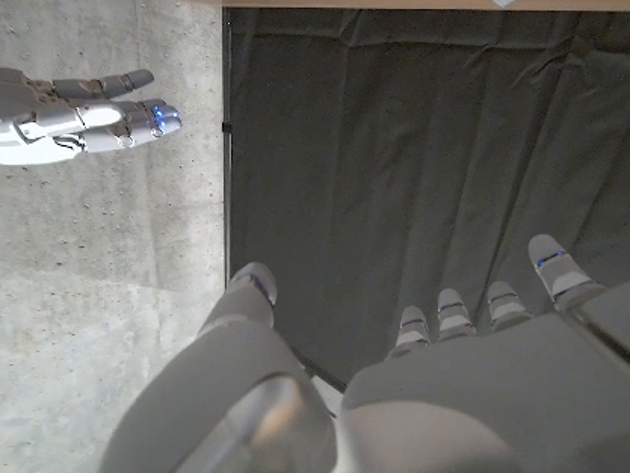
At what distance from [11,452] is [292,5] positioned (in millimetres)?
1226

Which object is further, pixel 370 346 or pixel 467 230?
pixel 370 346

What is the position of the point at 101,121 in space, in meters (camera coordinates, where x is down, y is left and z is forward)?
(-0.088, 0.177, 0.313)

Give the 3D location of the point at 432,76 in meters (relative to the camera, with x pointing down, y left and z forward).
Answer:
(-0.264, -0.215, 0.600)

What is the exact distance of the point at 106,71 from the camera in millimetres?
884

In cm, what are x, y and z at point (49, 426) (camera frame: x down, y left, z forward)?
(48.1, 71.7, 97.8)

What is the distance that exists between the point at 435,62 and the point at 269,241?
1.957ft

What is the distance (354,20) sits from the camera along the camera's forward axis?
690 mm

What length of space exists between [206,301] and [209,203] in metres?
0.330

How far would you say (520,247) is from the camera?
0.544 meters

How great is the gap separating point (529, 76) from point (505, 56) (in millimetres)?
49

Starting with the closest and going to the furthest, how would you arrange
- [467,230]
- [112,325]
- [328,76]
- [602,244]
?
[602,244], [467,230], [328,76], [112,325]

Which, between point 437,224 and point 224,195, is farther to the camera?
point 224,195

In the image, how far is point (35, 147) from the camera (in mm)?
342

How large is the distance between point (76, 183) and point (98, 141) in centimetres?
62.9

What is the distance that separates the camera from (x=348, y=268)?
2.636 feet

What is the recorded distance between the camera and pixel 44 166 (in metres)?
0.842

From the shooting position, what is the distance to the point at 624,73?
42.9 centimetres

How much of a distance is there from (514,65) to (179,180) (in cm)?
91.2

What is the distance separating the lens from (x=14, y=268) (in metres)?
0.844

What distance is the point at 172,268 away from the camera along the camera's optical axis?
1126mm

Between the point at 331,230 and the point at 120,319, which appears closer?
the point at 331,230

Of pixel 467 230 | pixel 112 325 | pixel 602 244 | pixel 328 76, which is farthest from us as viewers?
pixel 112 325
